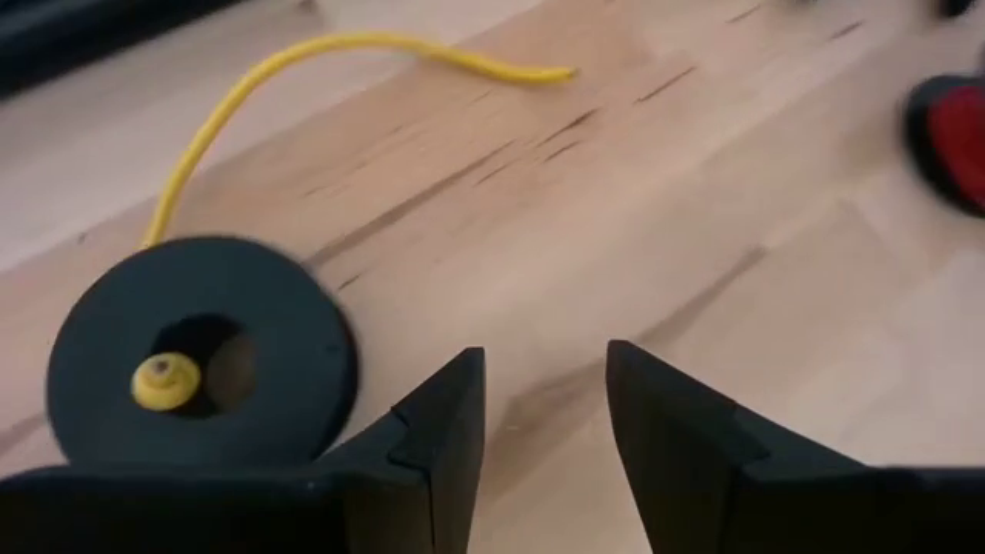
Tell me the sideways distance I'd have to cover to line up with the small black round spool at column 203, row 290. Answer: left 82mm
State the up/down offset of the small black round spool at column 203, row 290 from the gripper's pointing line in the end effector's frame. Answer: up 12mm
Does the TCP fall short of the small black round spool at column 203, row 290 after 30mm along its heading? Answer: no
